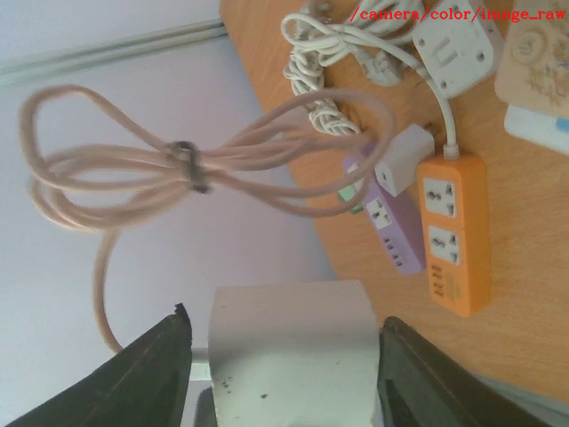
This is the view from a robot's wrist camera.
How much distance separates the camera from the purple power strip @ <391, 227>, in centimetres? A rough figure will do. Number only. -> 40
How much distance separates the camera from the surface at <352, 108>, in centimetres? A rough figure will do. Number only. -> 43
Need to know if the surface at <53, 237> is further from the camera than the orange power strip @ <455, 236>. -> yes
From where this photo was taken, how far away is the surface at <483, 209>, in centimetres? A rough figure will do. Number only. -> 31
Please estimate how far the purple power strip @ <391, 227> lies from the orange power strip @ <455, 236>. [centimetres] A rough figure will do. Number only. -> 9
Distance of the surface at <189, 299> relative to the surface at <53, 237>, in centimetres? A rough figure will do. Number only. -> 26
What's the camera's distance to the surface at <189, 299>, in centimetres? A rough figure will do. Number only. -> 64
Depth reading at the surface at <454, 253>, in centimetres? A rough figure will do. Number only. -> 32
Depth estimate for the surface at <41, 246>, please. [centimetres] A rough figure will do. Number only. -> 59
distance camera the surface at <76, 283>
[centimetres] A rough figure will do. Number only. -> 60
